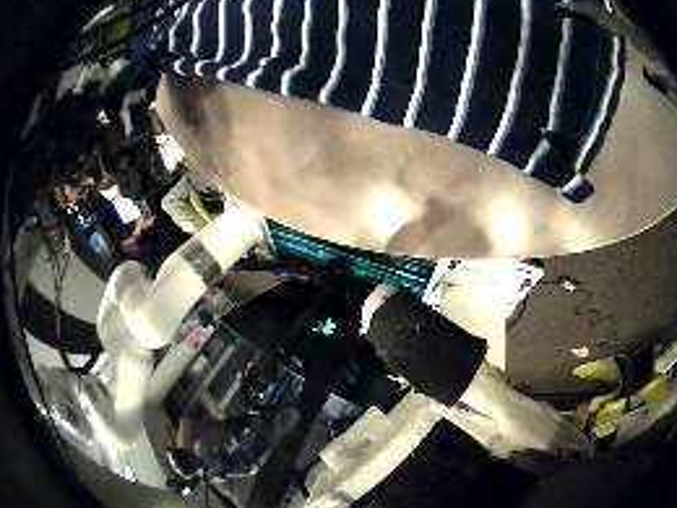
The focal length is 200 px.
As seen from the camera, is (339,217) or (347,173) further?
(339,217)

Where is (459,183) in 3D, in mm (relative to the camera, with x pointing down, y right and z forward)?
(-52, 88, 123)

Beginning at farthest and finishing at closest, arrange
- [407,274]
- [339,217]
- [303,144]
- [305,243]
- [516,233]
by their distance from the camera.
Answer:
[305,243], [407,274], [339,217], [303,144], [516,233]

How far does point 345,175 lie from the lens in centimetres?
17.0

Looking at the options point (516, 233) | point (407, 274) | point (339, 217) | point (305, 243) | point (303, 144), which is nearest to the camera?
point (516, 233)

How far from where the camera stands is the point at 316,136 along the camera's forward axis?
6.16 inches

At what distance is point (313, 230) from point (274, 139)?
0.372 feet

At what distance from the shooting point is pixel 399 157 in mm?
134

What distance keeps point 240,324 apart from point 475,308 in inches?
15.22

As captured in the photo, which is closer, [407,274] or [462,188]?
[462,188]

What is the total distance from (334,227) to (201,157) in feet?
0.849

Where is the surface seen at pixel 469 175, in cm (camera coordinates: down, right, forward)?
(-5.6, 9.2, 11.5)

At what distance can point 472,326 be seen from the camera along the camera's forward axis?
18.8 cm

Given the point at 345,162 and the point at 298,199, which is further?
the point at 298,199

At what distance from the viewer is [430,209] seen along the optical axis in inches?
5.85

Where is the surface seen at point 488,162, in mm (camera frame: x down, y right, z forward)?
(-62, 100, 102)

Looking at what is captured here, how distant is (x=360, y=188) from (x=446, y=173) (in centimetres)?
7.5

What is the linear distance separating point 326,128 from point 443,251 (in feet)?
0.496

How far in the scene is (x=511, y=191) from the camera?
0.339 ft

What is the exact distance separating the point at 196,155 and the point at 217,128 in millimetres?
102

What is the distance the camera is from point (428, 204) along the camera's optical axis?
147 mm

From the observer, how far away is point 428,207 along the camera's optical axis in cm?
14.8

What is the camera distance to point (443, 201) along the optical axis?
0.138 m
